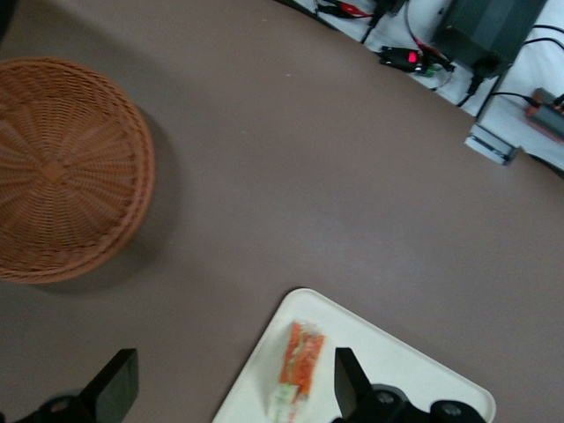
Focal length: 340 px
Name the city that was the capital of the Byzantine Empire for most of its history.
Constantinople was the capital of the Byzantine Empire for most of its history.

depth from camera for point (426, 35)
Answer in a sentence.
The camera is 54.8 cm from point (426, 35).

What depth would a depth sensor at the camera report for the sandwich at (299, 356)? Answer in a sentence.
I'd estimate 47.9 cm.

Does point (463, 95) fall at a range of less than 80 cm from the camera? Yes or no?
yes

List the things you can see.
Woven basket, pale tray, wrapped orange and white item, black gripper fingers, electronics, cables

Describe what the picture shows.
A robot gripper is over a grey-brown surface with a round woven basket on the left, a pale tray holding an orange and white item in clear wrapping, and some electronics with cables in the top right corner.

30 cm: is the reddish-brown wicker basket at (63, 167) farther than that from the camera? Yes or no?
yes

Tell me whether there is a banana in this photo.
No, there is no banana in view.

